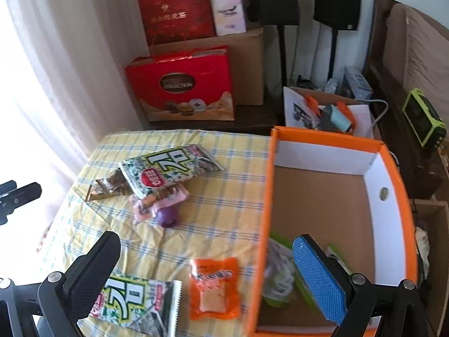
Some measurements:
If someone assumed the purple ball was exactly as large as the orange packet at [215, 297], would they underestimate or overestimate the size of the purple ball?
overestimate
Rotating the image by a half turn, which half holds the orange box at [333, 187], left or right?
left
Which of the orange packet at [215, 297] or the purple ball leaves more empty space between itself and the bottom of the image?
the purple ball
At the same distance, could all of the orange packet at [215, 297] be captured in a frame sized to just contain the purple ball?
no
